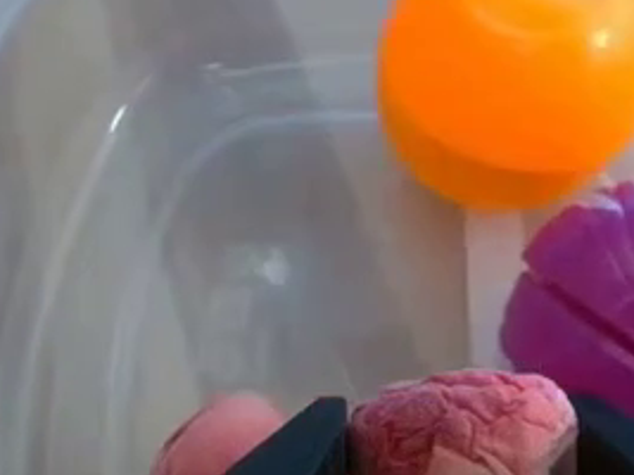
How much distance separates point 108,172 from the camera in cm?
19.0

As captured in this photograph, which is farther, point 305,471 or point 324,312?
point 324,312

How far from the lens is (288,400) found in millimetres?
156

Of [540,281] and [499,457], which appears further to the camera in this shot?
[540,281]

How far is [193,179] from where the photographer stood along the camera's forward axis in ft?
0.609

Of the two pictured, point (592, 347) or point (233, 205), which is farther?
point (233, 205)

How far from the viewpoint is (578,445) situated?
90 mm

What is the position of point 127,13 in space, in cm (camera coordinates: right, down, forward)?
(-4.9, -5.9, 21.4)

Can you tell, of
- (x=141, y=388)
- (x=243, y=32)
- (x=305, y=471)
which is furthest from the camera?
(x=243, y=32)

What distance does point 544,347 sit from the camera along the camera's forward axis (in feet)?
0.393

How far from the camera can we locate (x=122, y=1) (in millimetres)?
217

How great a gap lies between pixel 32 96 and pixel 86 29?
2.4cm

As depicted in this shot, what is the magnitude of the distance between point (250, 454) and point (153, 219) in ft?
0.344

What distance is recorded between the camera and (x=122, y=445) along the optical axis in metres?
0.156

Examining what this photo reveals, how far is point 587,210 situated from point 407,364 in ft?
0.159

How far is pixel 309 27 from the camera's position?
204 mm

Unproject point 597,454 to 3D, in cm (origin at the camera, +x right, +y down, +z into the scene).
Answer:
(3.3, 2.5, 8.5)

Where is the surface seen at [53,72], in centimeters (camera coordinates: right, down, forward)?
(-6.6, -4.1, 20.7)

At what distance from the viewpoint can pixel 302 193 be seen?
180 millimetres

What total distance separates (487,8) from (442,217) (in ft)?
0.169

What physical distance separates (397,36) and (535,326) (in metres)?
0.060

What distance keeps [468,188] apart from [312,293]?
42 mm

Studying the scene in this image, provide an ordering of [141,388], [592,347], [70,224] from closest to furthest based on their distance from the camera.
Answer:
[592,347] → [141,388] → [70,224]
